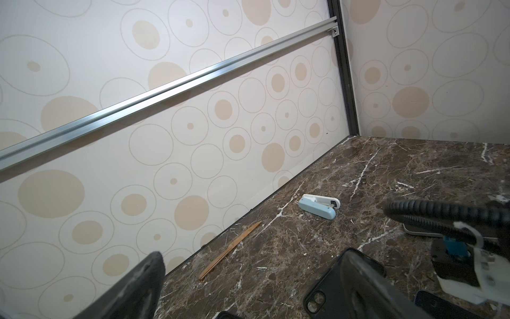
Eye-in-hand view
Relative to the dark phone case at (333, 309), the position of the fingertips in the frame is higher.
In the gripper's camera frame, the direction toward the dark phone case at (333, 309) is down.
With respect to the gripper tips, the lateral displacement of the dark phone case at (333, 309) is 0.138 metres to the right.
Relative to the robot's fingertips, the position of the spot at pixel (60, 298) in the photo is lower.
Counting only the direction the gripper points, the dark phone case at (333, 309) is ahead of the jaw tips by 0.098 metres.
